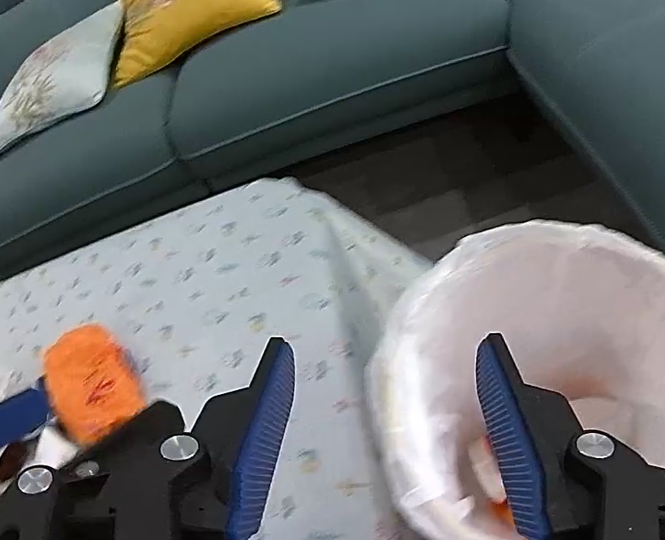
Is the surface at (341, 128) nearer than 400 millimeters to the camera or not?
no
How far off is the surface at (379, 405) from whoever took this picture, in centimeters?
31.9 centimeters
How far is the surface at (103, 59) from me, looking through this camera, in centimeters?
103.6 centimeters
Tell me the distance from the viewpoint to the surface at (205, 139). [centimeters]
91.4 centimeters
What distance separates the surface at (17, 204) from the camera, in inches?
37.5 inches
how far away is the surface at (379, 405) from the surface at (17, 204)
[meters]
0.993 meters
